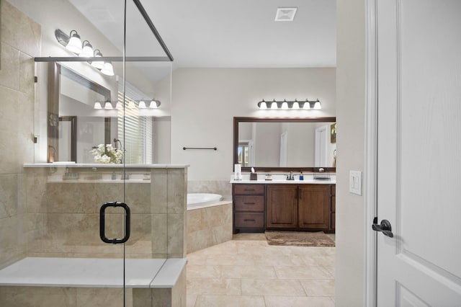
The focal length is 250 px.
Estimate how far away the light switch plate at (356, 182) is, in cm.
121.1
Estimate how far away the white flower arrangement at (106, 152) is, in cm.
140.2
